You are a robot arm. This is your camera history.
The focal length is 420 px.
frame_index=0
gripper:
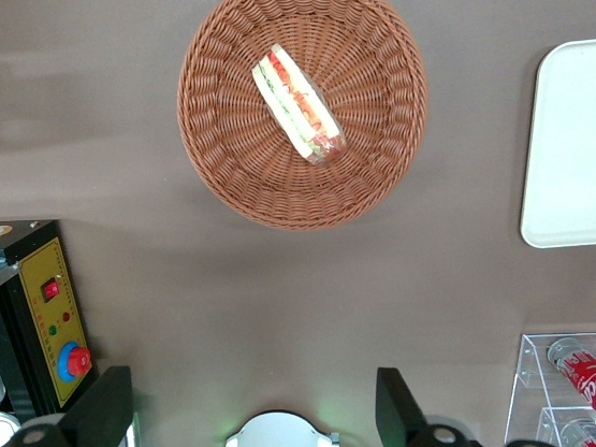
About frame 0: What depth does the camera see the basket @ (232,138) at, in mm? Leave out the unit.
549
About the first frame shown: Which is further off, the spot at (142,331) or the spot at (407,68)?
spot at (142,331)
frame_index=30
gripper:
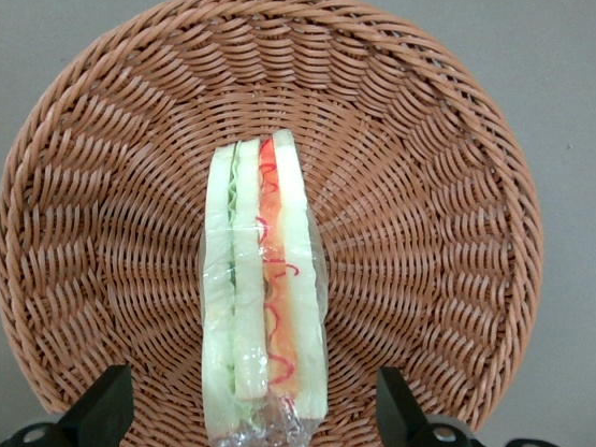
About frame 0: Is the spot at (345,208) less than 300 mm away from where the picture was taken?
No.
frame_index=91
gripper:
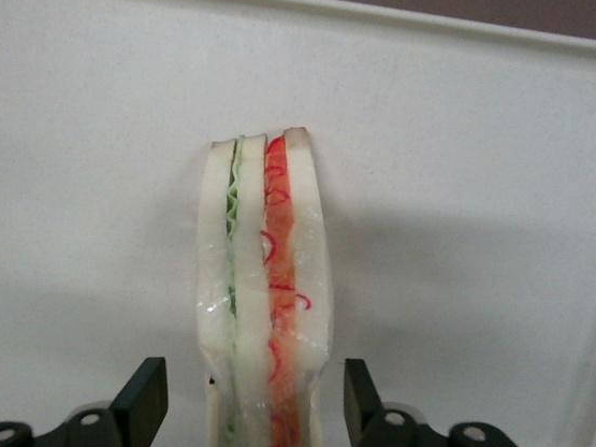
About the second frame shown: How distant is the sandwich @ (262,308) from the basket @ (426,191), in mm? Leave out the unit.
142
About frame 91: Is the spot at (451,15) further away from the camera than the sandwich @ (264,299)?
Yes.
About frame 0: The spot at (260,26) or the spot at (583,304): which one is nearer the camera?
spot at (260,26)
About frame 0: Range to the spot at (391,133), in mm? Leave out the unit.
530
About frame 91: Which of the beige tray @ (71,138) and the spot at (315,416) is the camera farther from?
beige tray @ (71,138)
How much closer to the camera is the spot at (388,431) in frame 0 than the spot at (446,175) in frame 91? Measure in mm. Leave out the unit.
78
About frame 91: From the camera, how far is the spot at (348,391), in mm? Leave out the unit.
138
